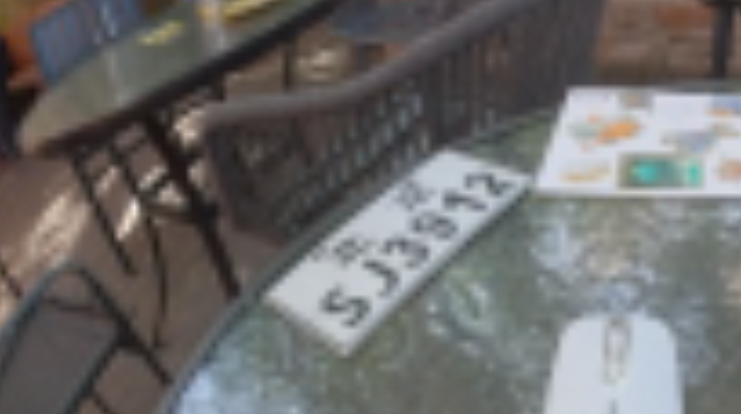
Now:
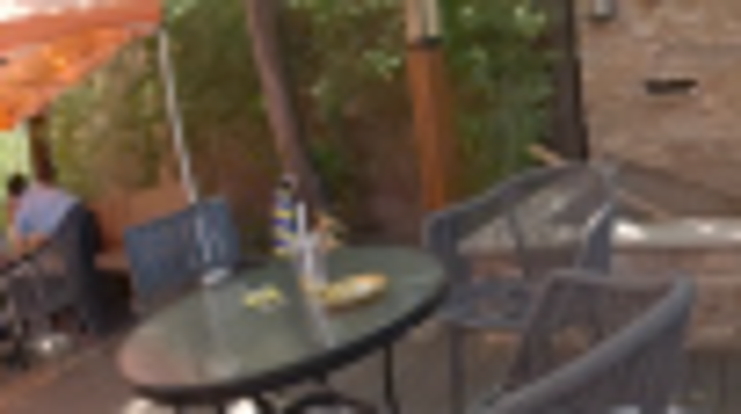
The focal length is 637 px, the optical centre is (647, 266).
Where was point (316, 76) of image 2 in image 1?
out of view
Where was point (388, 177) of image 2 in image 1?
out of view
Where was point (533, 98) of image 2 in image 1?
out of view
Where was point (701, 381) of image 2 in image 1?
hidden
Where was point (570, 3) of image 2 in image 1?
out of view
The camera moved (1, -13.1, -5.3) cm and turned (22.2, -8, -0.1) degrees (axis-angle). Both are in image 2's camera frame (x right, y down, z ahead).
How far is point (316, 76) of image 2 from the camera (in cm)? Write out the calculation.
Match in image 1: out of view, so can't triangulate
Depth by eye ≈ 372.9 cm
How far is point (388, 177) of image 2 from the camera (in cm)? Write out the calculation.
Match in image 1: out of view, so can't triangulate
Depth by eye ≈ 452.9 cm
